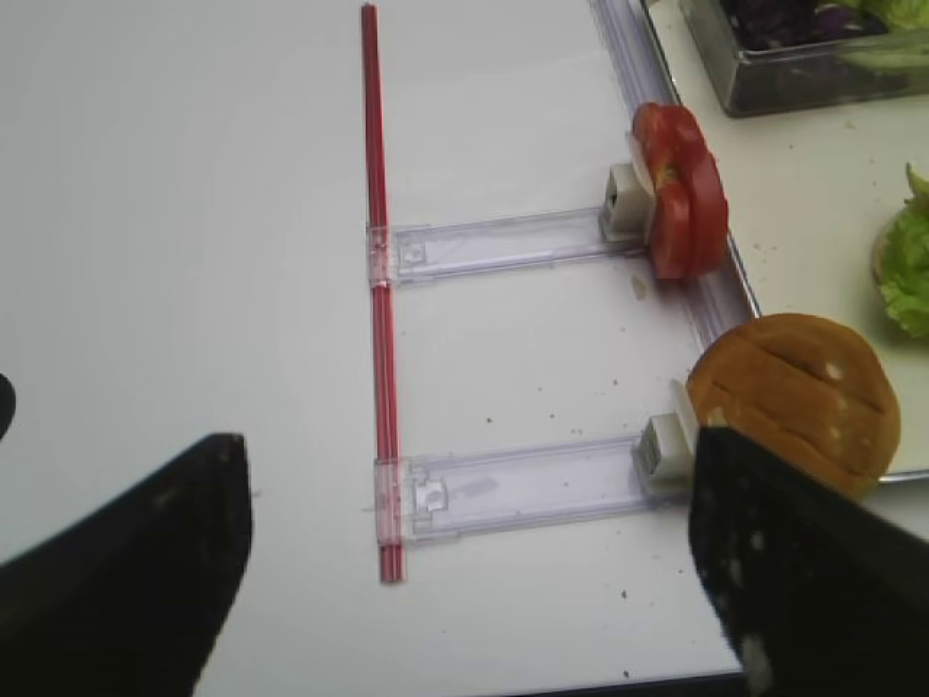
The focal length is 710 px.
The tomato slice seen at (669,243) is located 24.5 centimetres from the end effector's fingertips.
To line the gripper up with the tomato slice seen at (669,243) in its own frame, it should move 9.8 centimetres to the right and 2.2 centimetres down.
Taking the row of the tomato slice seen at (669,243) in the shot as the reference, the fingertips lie below it.
